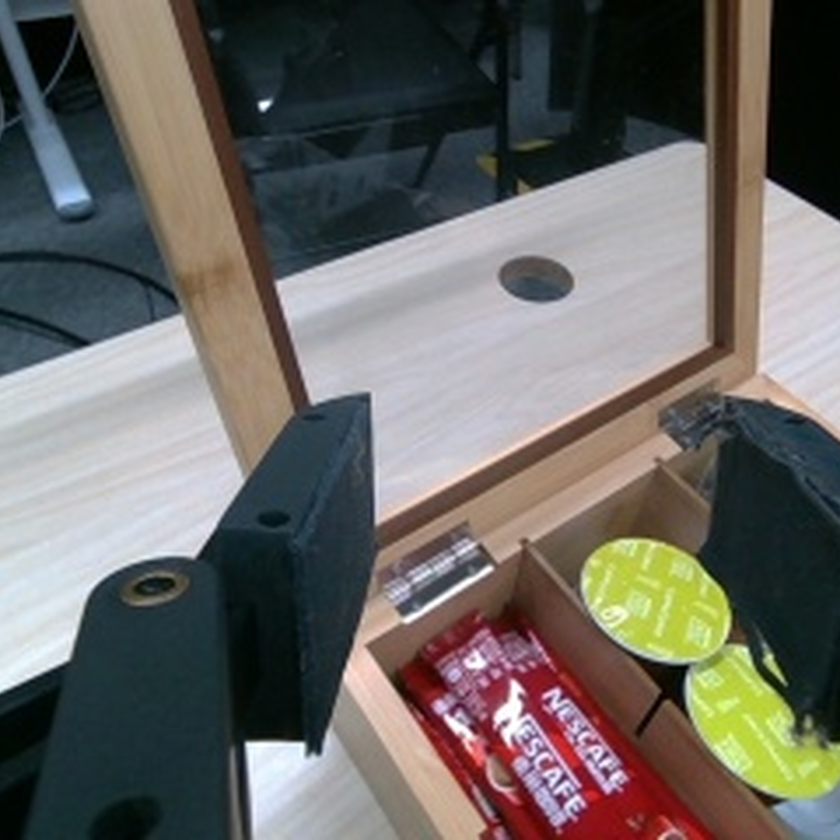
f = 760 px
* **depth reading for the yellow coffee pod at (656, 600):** 262mm
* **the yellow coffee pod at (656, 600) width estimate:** 52mm
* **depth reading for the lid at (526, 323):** 265mm
